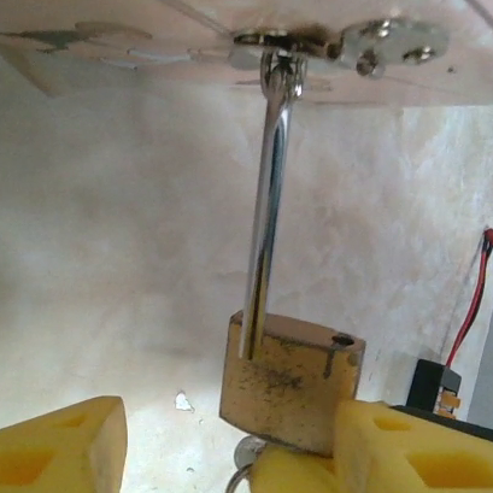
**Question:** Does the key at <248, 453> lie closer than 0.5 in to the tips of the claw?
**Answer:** no

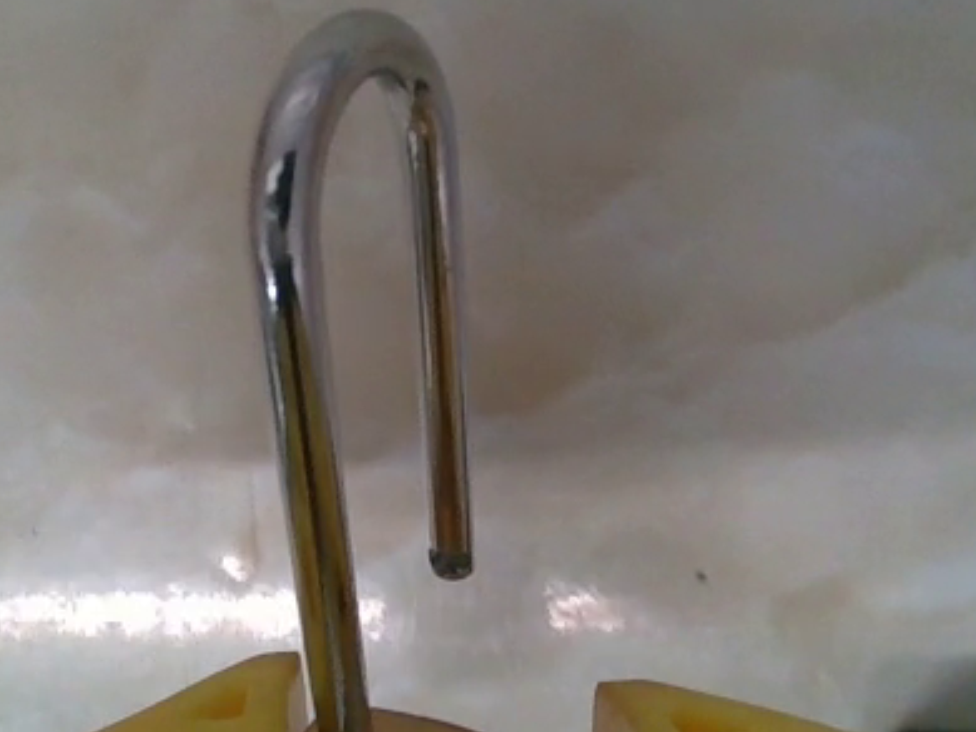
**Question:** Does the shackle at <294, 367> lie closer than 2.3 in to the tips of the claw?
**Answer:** yes

